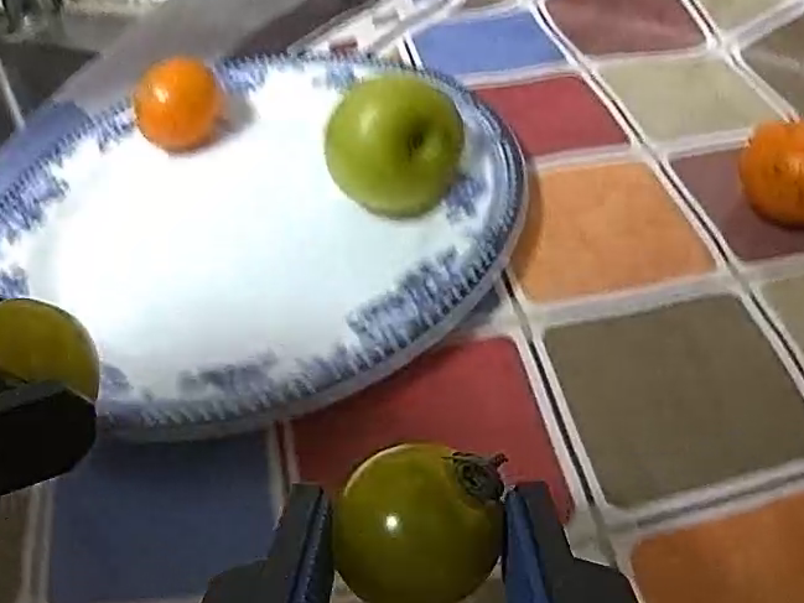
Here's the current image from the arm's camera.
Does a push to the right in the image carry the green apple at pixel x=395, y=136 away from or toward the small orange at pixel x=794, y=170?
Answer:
toward
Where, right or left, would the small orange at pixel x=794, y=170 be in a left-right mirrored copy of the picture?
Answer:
left
